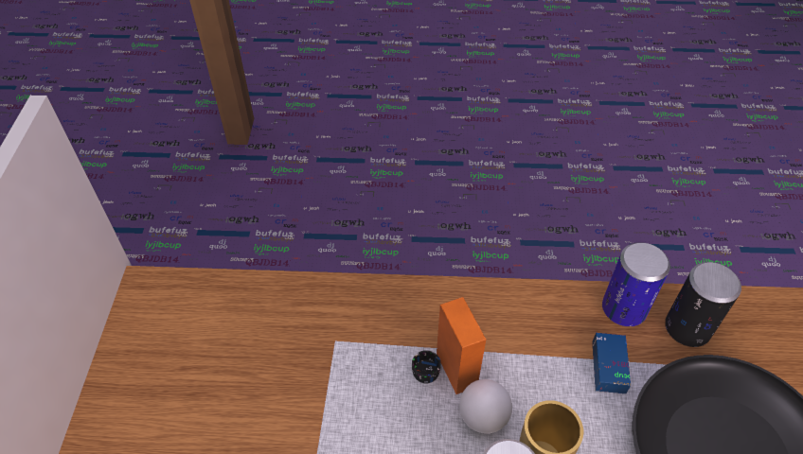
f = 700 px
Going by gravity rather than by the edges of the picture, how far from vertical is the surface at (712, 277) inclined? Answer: around 90°
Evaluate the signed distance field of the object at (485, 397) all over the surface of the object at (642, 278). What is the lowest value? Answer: around 212 millimeters
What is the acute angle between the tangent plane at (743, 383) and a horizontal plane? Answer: around 23°
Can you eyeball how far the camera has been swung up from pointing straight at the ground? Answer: around 40°
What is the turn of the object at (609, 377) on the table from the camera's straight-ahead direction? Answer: around 7°
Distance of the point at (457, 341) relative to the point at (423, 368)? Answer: around 127 millimeters
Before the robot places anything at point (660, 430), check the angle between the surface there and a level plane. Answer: around 15°
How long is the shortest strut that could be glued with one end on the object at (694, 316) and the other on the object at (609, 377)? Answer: around 72 millimeters
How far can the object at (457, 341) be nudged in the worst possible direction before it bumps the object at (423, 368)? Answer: around 4 millimeters
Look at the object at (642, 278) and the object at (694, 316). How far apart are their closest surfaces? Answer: around 26 millimeters
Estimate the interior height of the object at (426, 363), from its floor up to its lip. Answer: around 20 millimeters
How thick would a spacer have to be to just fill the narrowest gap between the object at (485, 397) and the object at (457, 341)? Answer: around 9 millimeters
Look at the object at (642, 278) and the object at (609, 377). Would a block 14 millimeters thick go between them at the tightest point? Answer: yep
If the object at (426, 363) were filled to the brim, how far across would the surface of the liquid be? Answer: around 34 millimeters
